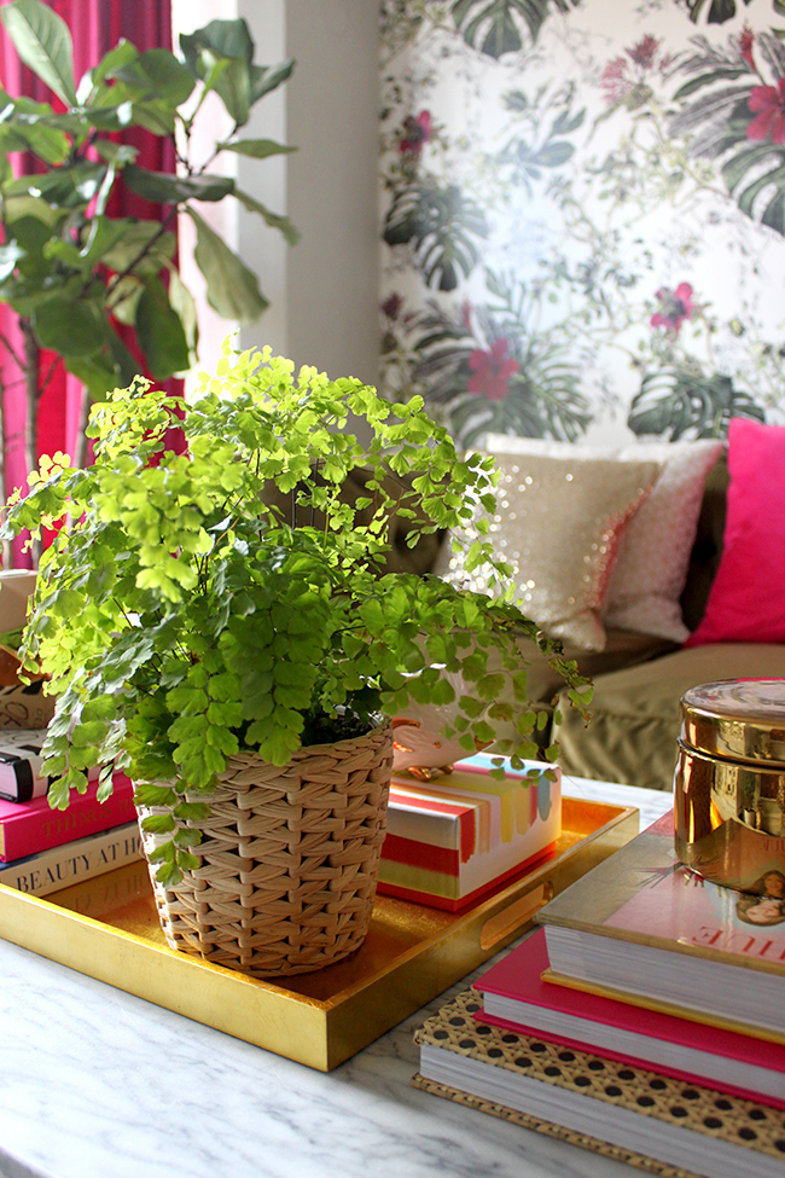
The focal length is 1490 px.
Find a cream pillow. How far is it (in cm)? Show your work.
Position in the image: (649, 531)
Edge pixels: (634, 444), (670, 639)
Apparent span = √((670 − 634)² + (639 − 444)²) = 198 px
Physical span ≈ 31.2 cm
Distance from the camera = focal length × physical span / apparent span = 1490 × 31.2 / 198 = 234.8 cm
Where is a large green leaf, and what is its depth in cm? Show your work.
Position in the image: (226, 276)
Edge pixels: (186, 207), (253, 321)
Apparent span = √((253 − 186)² + (321 − 207)²) = 132 px
Physical span ≈ 22.1 cm
Distance from the camera = focal length × physical span / apparent span = 1490 × 22.1 / 132 = 249.5 cm
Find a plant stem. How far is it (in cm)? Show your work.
Position in the image: (32, 407)
Edge pixels: (29, 320), (36, 567)
Apparent span = √((36 − 29)² + (567 − 320)²) = 247 px
Physical span ≈ 38.4 cm
Distance from the camera = focal length × physical span / apparent span = 1490 × 38.4 / 247 = 231.6 cm
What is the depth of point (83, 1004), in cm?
121.1
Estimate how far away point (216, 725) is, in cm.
113.8
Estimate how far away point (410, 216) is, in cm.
294.7
